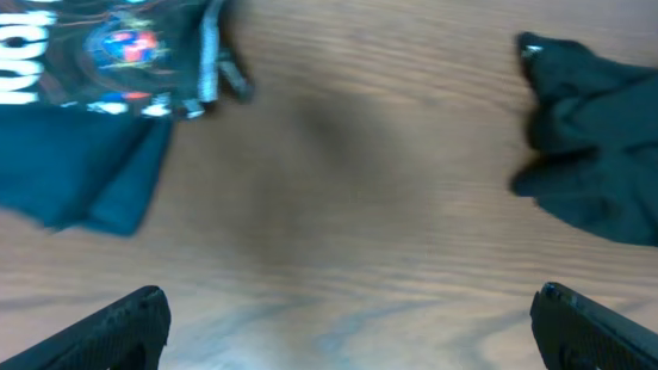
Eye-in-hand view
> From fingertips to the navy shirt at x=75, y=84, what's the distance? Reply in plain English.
Distance from the fingertips to the navy shirt at x=75, y=84: 24.0 centimetres.
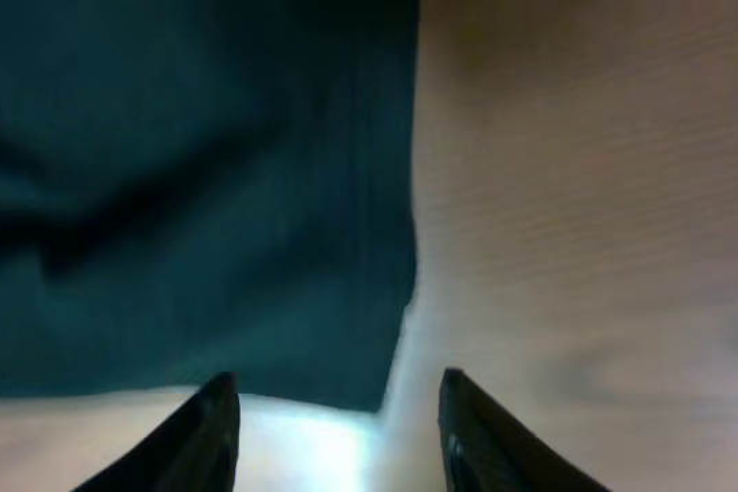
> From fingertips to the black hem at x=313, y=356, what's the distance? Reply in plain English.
Distance from the fingertips to the black hem at x=313, y=356: 9.5 centimetres.
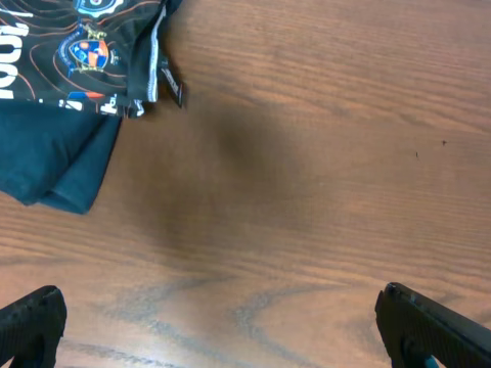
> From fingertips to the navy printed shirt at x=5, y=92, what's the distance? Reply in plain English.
Distance from the fingertips to the navy printed shirt at x=5, y=92: 24.0 centimetres.
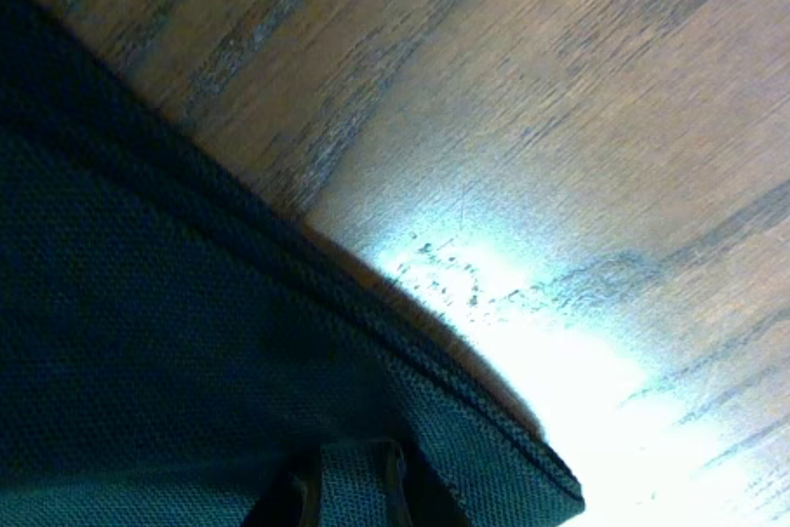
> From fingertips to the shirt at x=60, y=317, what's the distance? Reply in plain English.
Distance from the fingertips to the shirt at x=60, y=317: 5.2 centimetres.
